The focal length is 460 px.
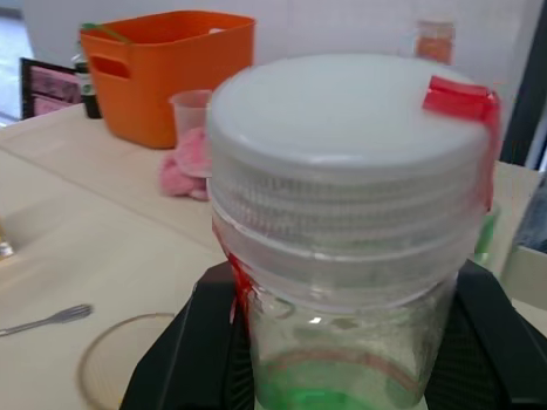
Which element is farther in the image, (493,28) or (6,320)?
(493,28)

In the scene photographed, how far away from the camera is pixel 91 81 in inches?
29.65

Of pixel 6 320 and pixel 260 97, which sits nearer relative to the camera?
pixel 260 97

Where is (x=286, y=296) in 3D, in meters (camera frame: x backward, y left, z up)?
(-0.063, -0.002, -0.013)

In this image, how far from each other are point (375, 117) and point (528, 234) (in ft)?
1.351

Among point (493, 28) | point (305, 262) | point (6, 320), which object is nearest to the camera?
point (305, 262)

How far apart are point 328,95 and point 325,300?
3.0cm

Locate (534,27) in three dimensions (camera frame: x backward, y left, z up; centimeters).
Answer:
(-68.2, -39.1, 26.5)

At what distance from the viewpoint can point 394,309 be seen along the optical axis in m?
0.062

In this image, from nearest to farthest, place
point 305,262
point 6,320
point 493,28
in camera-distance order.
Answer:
point 305,262
point 6,320
point 493,28

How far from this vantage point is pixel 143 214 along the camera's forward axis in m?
0.520

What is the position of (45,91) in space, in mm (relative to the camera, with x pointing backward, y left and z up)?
(-1118, 540, 267)

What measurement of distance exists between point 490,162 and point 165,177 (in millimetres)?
516

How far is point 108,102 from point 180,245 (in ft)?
1.039

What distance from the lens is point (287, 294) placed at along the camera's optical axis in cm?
6.3

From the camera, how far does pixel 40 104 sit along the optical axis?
1.139 metres

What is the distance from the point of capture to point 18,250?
46.1 cm

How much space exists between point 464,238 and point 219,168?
0.034m

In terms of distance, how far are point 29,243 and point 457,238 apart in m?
0.495

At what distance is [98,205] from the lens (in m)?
0.536

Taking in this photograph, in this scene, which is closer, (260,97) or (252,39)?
(260,97)

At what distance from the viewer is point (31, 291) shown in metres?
0.409

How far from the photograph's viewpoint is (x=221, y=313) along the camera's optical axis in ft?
0.217
